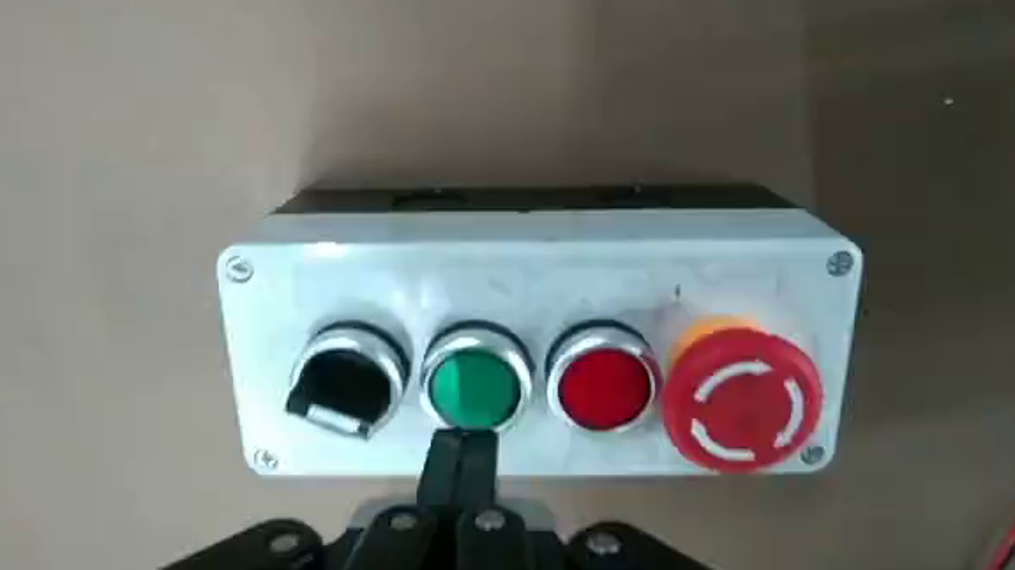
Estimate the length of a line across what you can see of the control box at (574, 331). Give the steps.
Physical span ≈ 16.8 cm
Edge pixels: (227, 336), (852, 328)
Span in pixels = √((852 - 227)² + (336 - 328)²) = 625 px
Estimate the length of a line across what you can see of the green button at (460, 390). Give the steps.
Physical span ≈ 2.3 cm
Edge pixels: (429, 390), (519, 390)
Span in pixels = 519 - 429 = 90 px
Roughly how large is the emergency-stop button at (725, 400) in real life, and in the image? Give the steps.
Physical span ≈ 3.8 cm
Edge pixels: (662, 400), (821, 400)
Span in pixels = 821 - 662 = 159 px
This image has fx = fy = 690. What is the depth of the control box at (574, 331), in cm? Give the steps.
Depth = focal length × physical span / span in pixels = 690 × 16.8 / 625 = 18.5 cm
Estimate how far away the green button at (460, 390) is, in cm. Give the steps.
Depth = focal length × physical span / span in pixels = 690 × 2.3 / 90 = 17.6 cm
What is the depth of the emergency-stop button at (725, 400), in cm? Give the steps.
Depth = focal length × physical span / span in pixels = 690 × 3.8 / 159 = 16.5 cm
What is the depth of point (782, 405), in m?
0.165
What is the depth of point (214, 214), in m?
0.243
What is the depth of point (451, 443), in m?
0.143
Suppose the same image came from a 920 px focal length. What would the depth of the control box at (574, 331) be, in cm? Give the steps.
Depth = focal length × physical span / span in pixels = 920 × 16.8 / 625 = 24.7 cm
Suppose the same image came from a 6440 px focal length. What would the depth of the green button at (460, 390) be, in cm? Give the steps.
Depth = focal length × physical span / span in pixels = 6440 × 2.3 / 90 = 164.6 cm
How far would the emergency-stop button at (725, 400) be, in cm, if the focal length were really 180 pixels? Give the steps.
Depth = focal length × physical span / span in pixels = 180 × 3.8 / 159 = 4.3 cm
